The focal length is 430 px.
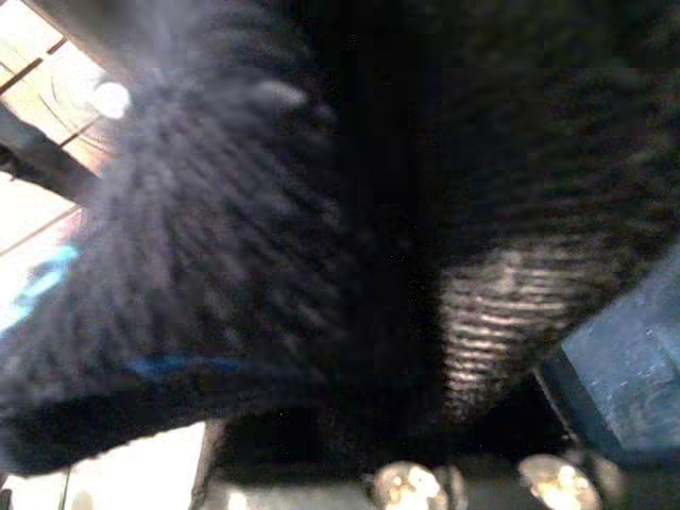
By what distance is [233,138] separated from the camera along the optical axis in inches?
2.41

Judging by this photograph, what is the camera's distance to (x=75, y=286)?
0.062m

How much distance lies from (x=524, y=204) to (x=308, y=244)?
32 mm

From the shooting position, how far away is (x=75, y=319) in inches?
2.35

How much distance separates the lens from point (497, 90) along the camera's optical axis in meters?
0.061

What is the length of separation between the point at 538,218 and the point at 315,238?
3.3cm

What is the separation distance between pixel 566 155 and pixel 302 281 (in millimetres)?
42

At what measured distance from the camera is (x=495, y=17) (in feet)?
0.193

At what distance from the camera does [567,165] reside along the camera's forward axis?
6.1 centimetres

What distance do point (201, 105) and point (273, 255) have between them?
2.5cm

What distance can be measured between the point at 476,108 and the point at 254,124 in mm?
32

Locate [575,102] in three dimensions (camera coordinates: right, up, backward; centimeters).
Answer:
(3.2, 2.0, -5.8)

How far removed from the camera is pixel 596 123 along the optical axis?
59mm

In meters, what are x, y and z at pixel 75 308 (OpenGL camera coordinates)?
(-0.037, -0.008, -0.060)

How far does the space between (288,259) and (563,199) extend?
41mm

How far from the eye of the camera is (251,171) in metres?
0.061

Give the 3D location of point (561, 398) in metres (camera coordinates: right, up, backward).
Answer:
(0.032, -0.022, -0.062)

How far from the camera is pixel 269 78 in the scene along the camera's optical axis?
61 mm
